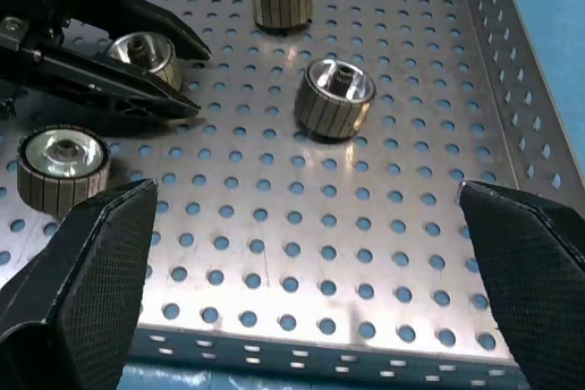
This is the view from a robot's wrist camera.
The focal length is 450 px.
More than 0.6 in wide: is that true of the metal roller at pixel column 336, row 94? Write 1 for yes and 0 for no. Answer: 1
